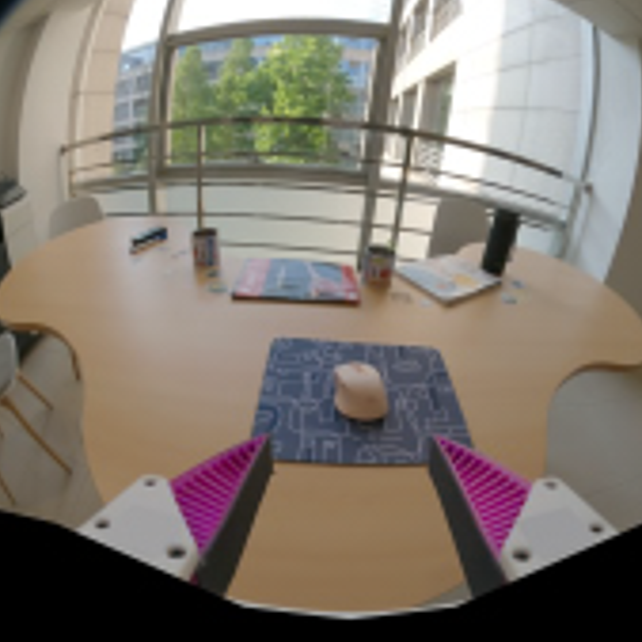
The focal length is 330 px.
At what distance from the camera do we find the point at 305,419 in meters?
0.444

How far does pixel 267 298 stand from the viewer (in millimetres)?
710

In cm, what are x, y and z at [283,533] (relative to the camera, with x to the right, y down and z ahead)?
(-4.6, 23.0, 30.6)

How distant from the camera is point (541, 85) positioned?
5.839 ft

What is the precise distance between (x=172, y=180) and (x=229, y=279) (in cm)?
175.4

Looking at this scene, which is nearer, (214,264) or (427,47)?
(214,264)

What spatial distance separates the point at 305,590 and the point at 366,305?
22.35 inches

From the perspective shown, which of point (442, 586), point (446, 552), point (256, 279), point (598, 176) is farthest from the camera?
point (598, 176)

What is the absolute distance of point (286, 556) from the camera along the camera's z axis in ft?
0.926

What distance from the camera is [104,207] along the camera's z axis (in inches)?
84.99

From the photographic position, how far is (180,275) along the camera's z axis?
783 millimetres

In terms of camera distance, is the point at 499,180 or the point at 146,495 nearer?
the point at 146,495

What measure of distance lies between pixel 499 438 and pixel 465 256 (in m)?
0.758

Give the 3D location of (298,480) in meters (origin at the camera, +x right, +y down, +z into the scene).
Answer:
(-0.030, 0.190, 0.366)

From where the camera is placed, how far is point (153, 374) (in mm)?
493

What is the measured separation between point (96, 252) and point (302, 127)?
4.841 ft

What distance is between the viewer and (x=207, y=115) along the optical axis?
1.803 metres

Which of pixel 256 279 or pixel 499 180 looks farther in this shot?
pixel 499 180

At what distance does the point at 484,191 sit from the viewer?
1.988m

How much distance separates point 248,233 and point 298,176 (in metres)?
0.519

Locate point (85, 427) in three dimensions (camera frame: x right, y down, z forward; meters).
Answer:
(-0.355, 0.157, 0.379)

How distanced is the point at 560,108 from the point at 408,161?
1.561 meters

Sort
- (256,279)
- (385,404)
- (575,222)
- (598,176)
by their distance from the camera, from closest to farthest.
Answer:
1. (385,404)
2. (256,279)
3. (598,176)
4. (575,222)
